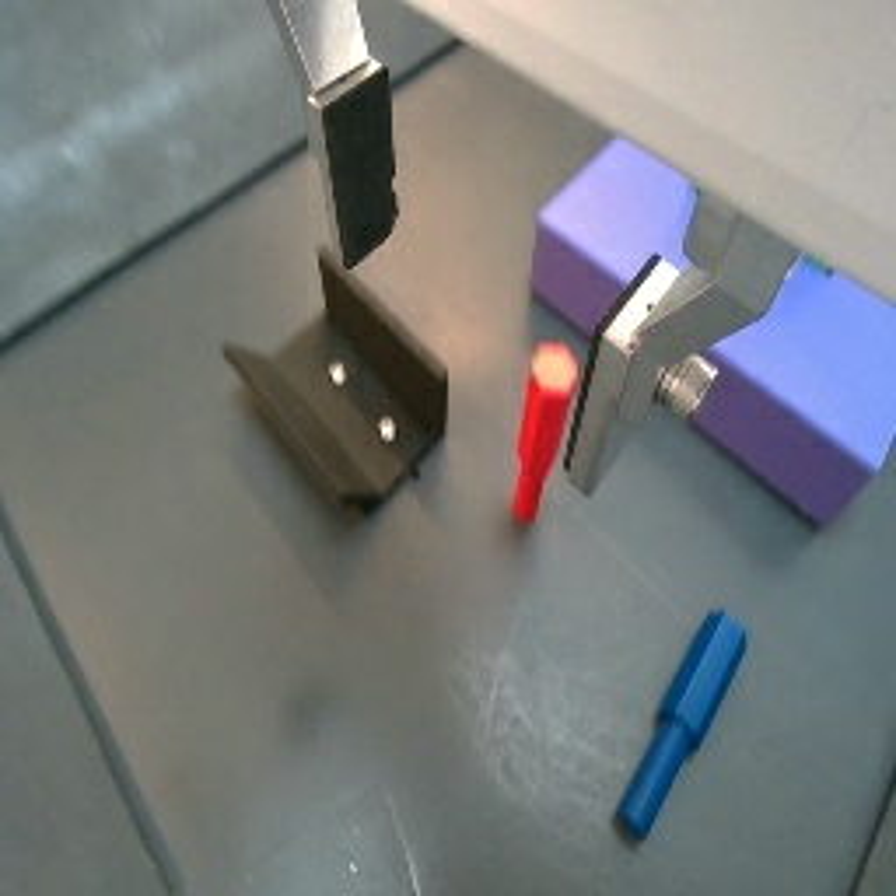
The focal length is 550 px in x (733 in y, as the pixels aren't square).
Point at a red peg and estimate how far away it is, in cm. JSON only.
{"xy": [544, 428], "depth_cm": 27.0}
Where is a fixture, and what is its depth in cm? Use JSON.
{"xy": [344, 393], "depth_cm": 37.0}
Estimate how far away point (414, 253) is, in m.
0.442
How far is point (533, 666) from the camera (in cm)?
29.8
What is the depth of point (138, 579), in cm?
31.8
